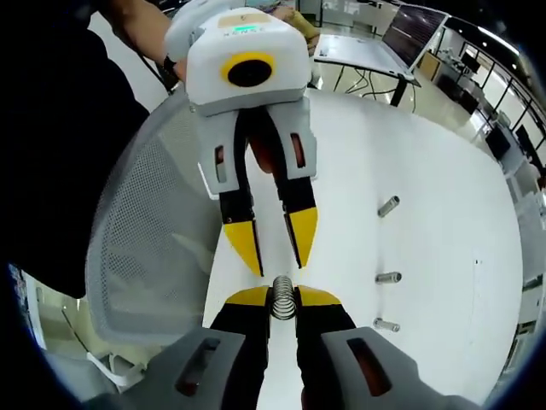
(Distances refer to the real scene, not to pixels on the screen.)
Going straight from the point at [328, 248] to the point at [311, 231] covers 15.6 cm.
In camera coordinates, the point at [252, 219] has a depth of 12.2 cm.
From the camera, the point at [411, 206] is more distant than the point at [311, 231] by 16.5 cm.
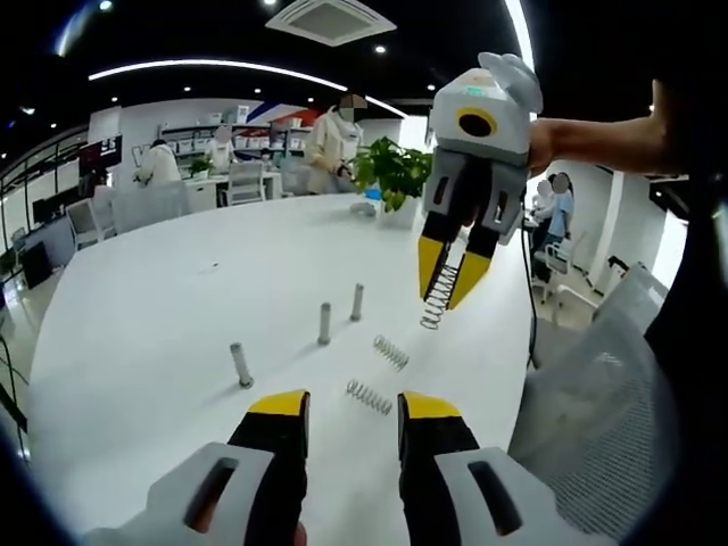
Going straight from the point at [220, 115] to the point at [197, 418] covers 595.3 cm.
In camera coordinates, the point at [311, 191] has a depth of 168.0 cm.
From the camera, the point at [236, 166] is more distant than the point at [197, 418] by 224.8 cm.
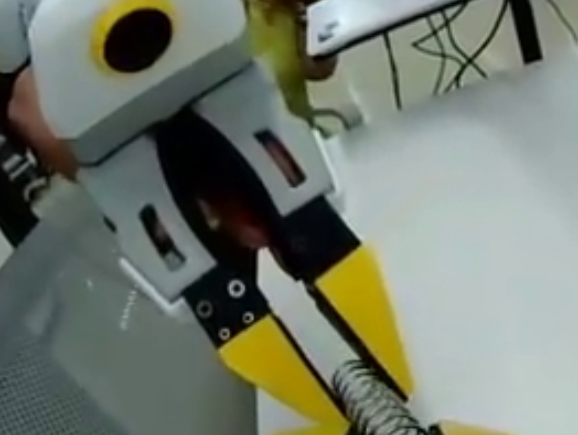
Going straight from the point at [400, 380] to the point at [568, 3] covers 402.1 cm.
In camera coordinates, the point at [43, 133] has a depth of 21.7 cm.
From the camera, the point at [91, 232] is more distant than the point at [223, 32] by 20.7 cm.
